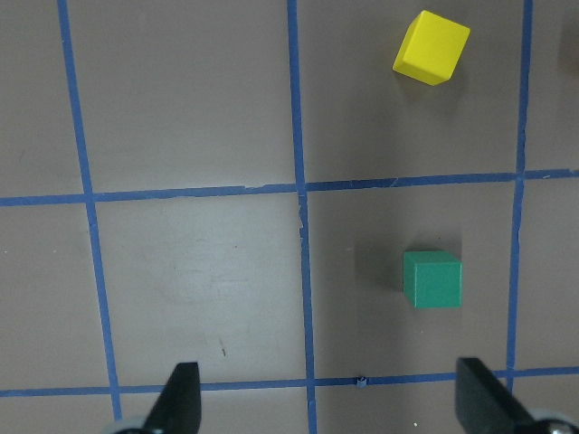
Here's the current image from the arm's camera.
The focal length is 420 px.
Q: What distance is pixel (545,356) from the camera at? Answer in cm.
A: approx. 51.9 cm
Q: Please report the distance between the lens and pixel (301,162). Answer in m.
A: approx. 0.472 m
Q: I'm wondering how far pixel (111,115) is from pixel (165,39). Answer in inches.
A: approx. 4.0 in
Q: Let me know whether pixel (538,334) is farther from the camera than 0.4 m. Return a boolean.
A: true
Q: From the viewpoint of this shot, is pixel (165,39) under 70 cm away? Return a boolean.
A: true
